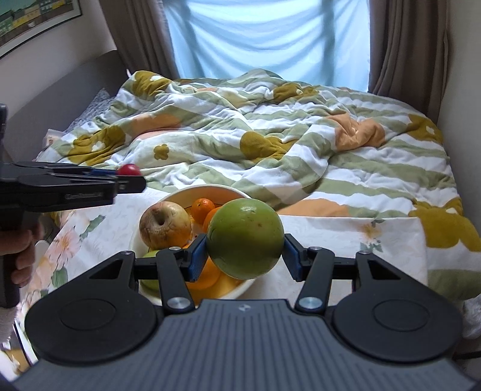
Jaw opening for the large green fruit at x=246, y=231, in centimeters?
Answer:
4.2 centimeters
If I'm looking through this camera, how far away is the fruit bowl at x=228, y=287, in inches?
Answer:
9.9 inches
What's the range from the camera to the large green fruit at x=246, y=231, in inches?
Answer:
4.4 inches
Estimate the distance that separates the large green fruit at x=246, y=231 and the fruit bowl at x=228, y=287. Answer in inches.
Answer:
6.8 inches
